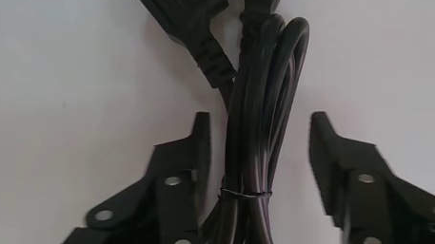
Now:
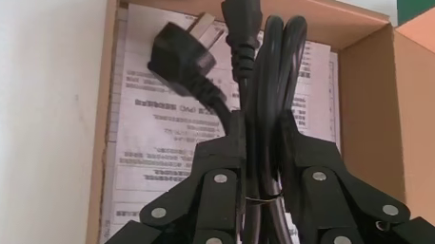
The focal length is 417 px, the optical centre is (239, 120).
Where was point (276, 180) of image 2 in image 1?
moved
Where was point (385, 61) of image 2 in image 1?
out of view
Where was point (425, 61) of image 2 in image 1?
out of view
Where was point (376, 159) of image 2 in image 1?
out of view
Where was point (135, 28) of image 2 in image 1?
out of view
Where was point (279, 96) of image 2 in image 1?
moved
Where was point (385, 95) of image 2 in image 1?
out of view
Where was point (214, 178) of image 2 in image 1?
on the gripper
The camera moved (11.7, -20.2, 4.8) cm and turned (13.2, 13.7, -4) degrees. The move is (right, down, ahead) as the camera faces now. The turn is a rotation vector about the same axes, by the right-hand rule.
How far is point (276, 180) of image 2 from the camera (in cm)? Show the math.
Match in image 1: it moved, so can't triangulate
Estimated depth: about 14.2 cm
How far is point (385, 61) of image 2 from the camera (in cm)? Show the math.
Match in image 1: out of view, so can't triangulate
Estimated depth: about 28.9 cm
